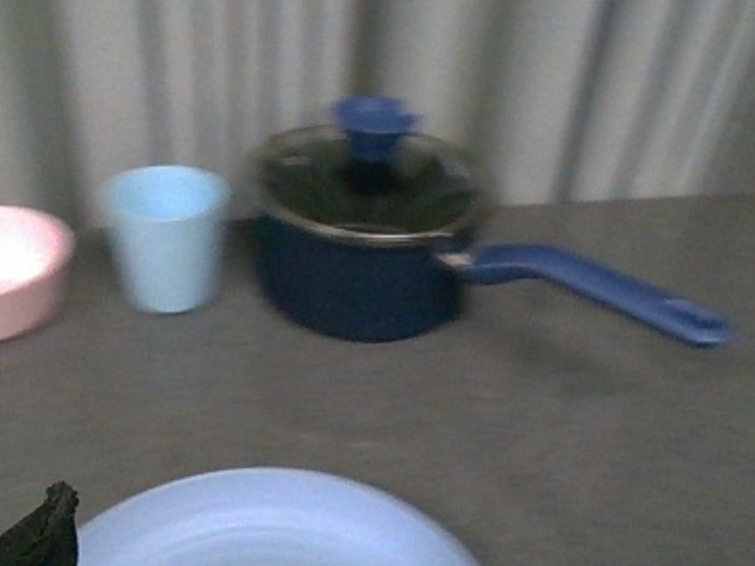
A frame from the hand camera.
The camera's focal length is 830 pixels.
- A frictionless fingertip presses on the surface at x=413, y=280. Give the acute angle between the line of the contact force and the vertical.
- 87°.
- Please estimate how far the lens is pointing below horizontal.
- 33°.
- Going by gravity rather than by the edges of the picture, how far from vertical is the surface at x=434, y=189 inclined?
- 89°.
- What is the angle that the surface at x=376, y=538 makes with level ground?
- 36°.
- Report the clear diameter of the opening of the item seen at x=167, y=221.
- 74 mm.
